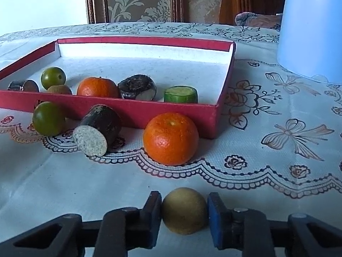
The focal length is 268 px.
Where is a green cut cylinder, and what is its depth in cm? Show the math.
Location: (180, 94)
Opposite edges: (164, 94), (197, 94)
Span in the image = 197 - 164 = 33 px
True span: about 3.0 cm
Distance = focal length * true span / span in the image = 268 * 3.0 / 33 = 24.4 cm
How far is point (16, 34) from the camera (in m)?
0.72
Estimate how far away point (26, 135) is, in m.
0.25
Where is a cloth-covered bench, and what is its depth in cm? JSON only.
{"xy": [300, 193], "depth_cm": 17.7}
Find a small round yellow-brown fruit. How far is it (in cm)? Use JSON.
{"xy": [184, 210], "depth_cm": 13.1}
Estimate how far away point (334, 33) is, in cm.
31.6
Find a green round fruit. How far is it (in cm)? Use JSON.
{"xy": [49, 118], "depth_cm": 22.8}
